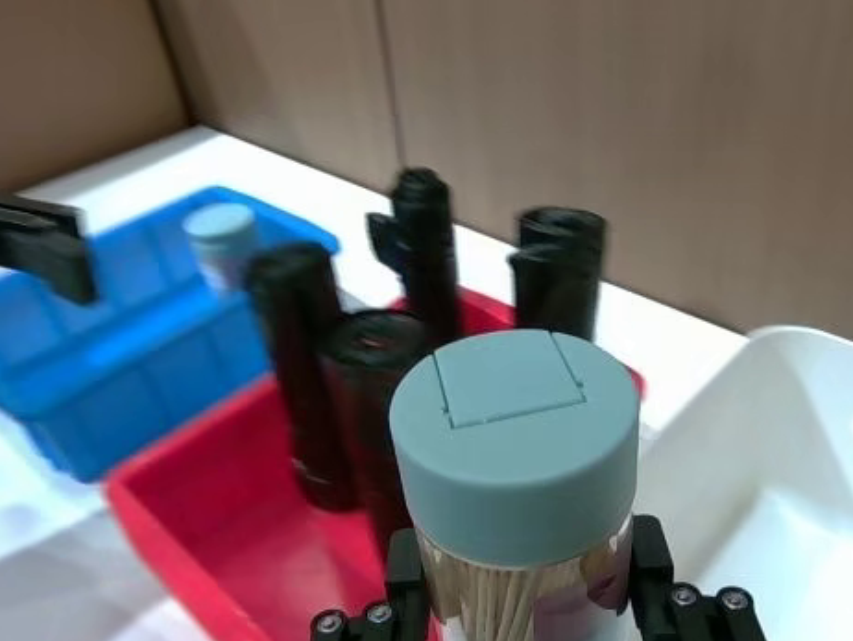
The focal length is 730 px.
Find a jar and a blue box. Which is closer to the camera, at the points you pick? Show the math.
Jar: at (510, 422), depth ≈ 12.6 cm
Blue box: at (96, 377), depth ≈ 43.3 cm
Comparison: 12.6 < 43.3
Closer to the camera: jar
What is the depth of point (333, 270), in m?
0.35
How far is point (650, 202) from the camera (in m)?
0.55
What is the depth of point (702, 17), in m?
0.45
